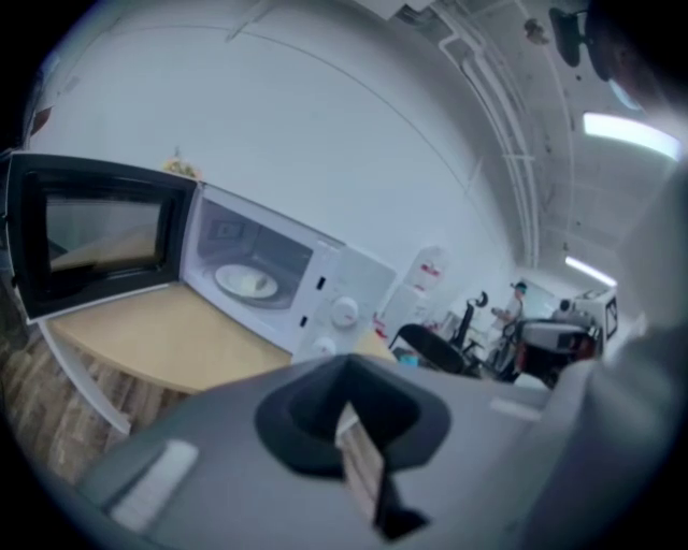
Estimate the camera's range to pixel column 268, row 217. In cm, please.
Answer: 23.8 cm
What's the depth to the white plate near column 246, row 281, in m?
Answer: 0.340 m
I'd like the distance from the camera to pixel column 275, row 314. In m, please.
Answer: 0.312 m
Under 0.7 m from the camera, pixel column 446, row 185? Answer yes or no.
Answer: No
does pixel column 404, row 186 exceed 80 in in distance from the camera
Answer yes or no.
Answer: No
